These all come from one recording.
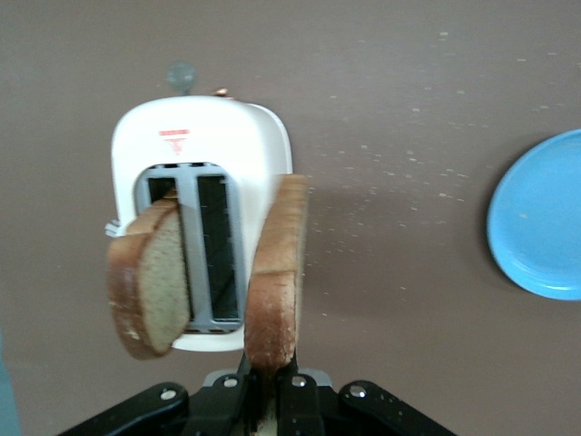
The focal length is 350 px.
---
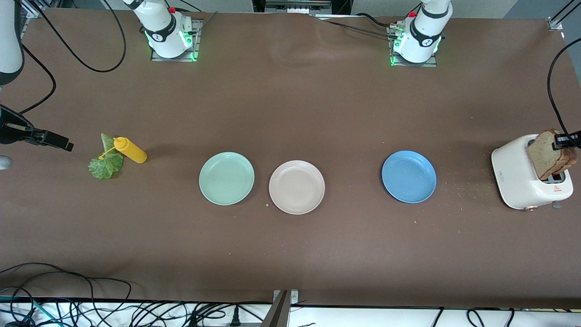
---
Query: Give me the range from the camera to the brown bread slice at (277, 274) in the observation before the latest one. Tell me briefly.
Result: About 13.5 centimeters.
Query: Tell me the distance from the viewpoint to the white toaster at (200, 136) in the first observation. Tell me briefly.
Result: Looks like 26.6 centimeters.
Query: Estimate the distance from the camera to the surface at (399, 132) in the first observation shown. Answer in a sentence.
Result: I'd estimate 40.6 centimeters.
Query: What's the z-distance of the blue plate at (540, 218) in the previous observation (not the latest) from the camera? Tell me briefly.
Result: Looks like 41.0 centimeters.
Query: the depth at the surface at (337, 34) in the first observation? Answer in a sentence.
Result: Its depth is about 38.6 centimeters.
